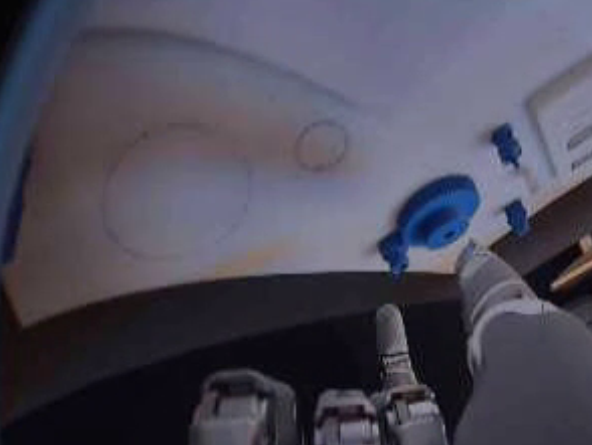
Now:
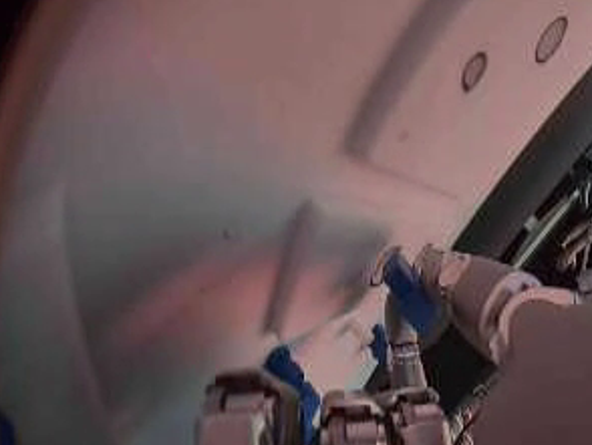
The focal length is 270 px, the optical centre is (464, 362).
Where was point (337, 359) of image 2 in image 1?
[492, 198]
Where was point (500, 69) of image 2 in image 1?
out of view
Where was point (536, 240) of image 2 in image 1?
[589, 262]
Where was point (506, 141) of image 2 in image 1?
out of view
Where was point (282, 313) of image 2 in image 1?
[551, 94]
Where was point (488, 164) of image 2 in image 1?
out of view
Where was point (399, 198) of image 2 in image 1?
out of view
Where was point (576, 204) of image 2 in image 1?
out of view
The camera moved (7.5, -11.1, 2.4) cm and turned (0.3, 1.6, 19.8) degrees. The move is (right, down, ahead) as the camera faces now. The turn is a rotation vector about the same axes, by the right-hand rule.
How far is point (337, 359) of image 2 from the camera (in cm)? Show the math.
In image 1: (492, 198)
Lens distortion: too large to triangulate
Estimated depth ≈ 19.3 cm
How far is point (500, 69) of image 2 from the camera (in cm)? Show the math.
In image 1: out of view, so can't triangulate
Estimated depth ≈ 8.8 cm
